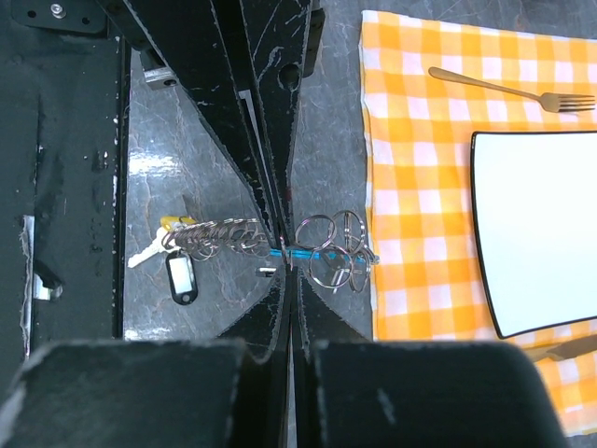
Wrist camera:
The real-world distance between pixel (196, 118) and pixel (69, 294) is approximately 18.5 cm.
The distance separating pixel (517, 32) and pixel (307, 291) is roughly 47.3 cm.
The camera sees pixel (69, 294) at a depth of 29.5 cm.
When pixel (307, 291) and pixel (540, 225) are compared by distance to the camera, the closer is pixel (307, 291).
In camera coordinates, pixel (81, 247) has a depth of 30.0 cm.
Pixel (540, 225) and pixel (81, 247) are 45.8 cm apart.
